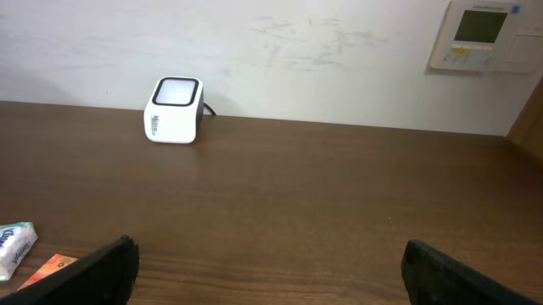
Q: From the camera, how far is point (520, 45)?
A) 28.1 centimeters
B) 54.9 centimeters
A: B) 54.9 centimeters
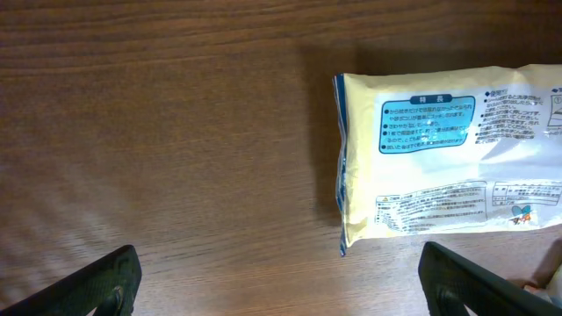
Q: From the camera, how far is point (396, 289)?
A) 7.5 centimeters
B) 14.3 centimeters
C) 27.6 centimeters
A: C) 27.6 centimeters
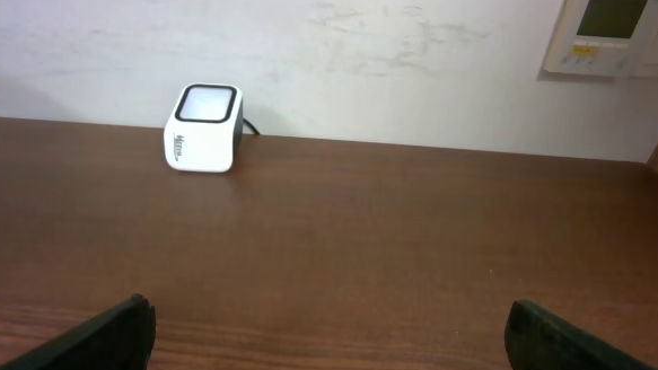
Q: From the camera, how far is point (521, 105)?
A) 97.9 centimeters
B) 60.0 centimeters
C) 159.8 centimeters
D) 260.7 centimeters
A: B) 60.0 centimeters
